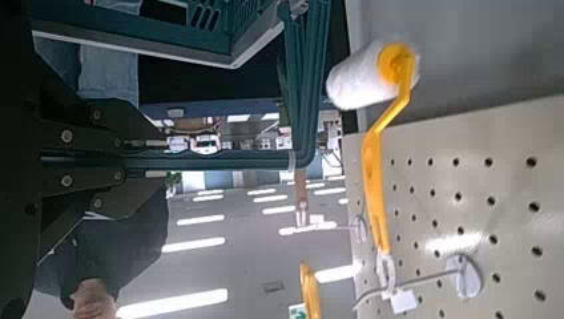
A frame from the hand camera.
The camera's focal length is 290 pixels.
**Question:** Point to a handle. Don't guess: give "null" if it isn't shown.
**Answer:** (302, 93)

